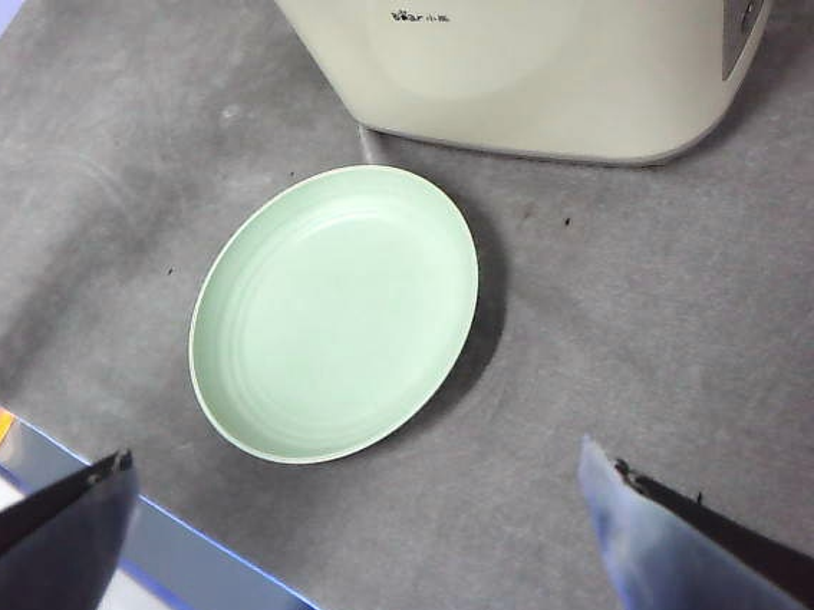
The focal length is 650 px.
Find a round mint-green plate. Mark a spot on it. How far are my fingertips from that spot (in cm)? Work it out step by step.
Where the fingertips would meet: pixel (365, 467), depth ≈ 13.4 cm
Round mint-green plate: pixel (336, 307), depth ≈ 41.2 cm
Ahead = object depth − fingertip depth = 41.2 − 13.4 = 27.8 cm
Right of the fingertips ≈ -1.9 cm
Down from the fingertips ≈ -4.8 cm
Distance = √(ahead² + right² + down²) = √(27.8² + (-1.9)² + (-4.8)²) = 28.3 cm
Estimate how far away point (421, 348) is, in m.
0.38
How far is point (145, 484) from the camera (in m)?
0.43
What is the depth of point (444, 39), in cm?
32.6
